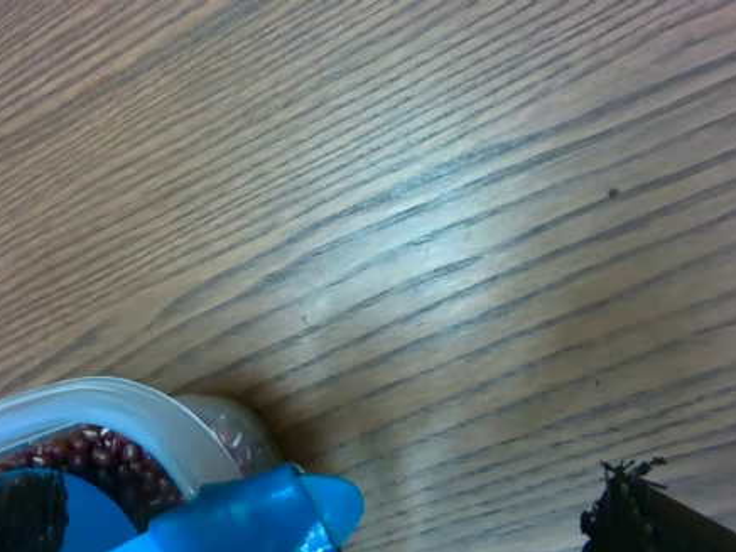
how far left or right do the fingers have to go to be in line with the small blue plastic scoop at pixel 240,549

Left: 2.0 cm.

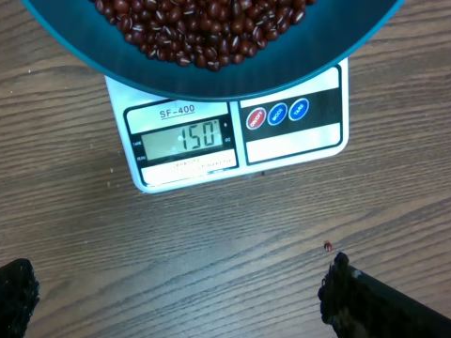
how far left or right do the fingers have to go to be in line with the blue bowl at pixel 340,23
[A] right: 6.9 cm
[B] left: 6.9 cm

[A] right: 6.9 cm

